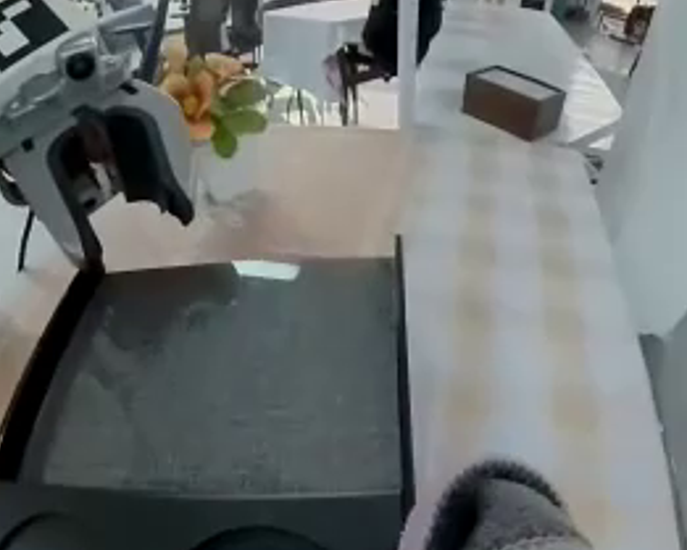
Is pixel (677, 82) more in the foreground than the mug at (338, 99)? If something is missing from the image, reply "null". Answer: null
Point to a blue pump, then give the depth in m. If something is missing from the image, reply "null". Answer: null
